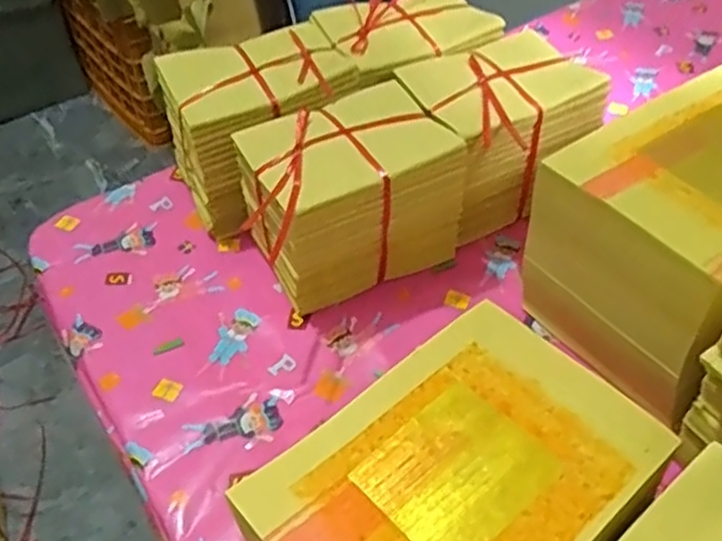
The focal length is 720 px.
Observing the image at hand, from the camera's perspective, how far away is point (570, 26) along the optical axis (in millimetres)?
939

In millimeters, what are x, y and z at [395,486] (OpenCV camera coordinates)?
(20, 129, 426)

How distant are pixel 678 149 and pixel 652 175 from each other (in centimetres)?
3.8

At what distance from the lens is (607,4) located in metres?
0.98

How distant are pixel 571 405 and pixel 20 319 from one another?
148.2 centimetres

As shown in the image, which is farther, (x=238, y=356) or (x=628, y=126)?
(x=238, y=356)

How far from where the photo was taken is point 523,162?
63.9 cm

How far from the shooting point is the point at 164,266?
2.195 ft

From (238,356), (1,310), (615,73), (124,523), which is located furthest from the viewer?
(1,310)

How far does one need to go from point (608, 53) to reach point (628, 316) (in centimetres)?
50.8

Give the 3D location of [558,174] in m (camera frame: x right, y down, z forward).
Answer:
(0.142, -0.069, 0.513)

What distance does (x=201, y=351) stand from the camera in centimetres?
60.1

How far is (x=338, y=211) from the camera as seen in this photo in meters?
0.56

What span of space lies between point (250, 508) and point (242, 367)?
189 mm

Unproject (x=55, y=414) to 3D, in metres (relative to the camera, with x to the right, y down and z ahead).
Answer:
(-0.618, 0.292, 1.451)

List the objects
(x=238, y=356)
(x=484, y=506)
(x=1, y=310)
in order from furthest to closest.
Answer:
(x=1, y=310), (x=238, y=356), (x=484, y=506)

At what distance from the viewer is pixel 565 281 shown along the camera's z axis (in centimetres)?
56.0

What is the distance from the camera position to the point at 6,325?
1623mm

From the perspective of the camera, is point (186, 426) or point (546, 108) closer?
point (186, 426)

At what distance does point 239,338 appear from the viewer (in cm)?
61.1

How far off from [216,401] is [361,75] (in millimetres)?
314

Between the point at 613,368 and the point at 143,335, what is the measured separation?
38.7 cm
